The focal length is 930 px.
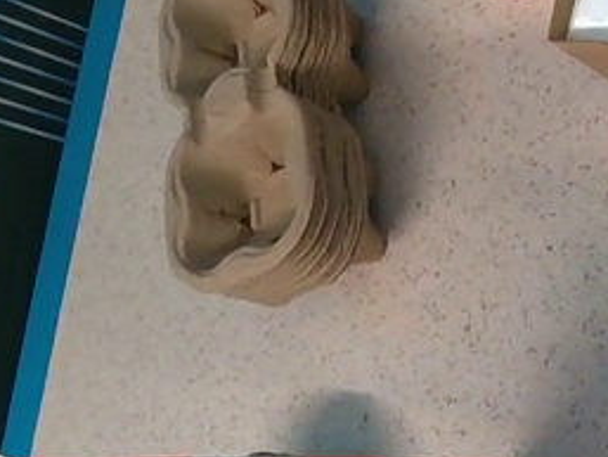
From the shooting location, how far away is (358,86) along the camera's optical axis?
0.576 metres

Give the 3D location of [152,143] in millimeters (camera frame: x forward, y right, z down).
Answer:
(778, -120, -68)

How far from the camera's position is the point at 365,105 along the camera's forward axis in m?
0.586

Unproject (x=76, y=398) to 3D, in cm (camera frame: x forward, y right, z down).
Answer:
(77.5, -18.1, 13.9)

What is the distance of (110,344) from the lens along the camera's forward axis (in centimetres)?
75.6

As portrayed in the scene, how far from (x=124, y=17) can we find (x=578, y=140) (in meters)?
0.527

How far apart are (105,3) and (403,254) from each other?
51.3 cm

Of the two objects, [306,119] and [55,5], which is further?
[55,5]

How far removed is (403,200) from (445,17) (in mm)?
112

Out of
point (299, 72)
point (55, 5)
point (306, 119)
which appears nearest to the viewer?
point (306, 119)

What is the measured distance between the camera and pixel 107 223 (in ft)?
2.636

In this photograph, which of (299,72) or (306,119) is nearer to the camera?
(306,119)

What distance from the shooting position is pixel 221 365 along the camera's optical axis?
2.092ft

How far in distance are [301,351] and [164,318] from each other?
6.35 inches

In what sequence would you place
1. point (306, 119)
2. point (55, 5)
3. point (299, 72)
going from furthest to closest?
point (55, 5), point (299, 72), point (306, 119)

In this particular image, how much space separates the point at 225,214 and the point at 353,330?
0.100m

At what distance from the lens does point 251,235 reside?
0.546 metres

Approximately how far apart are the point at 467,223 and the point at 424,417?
0.107m

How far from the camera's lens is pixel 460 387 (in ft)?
1.562

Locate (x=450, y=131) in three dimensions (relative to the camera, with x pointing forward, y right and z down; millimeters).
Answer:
(525, 84, -55)

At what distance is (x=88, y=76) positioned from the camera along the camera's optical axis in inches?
35.72

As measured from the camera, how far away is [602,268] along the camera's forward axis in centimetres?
42.8
